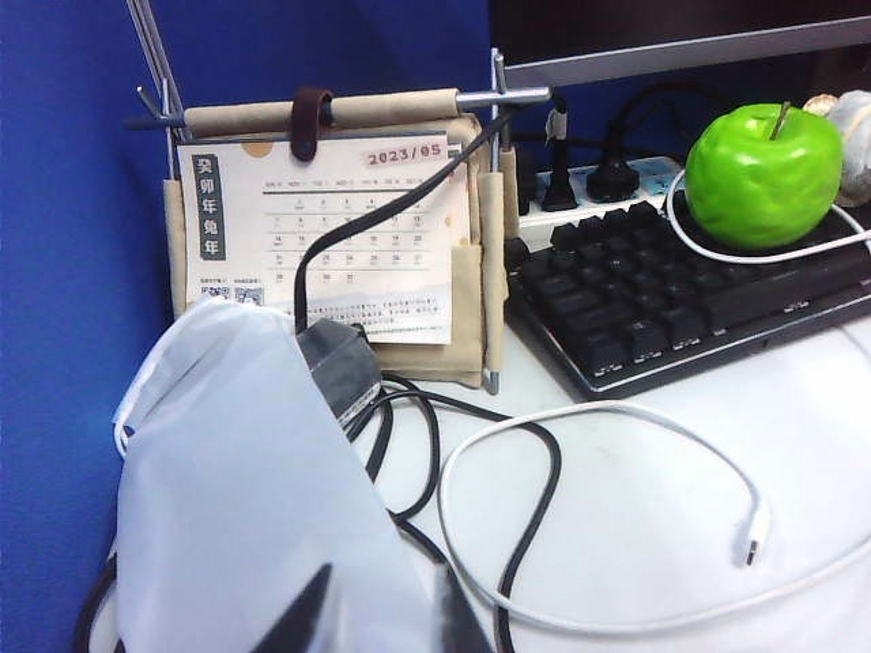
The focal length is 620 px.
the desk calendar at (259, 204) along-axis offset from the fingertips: 27.6 cm
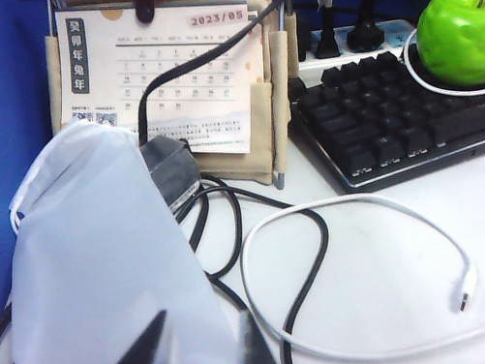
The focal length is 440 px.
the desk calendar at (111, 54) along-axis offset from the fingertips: 27.6 cm
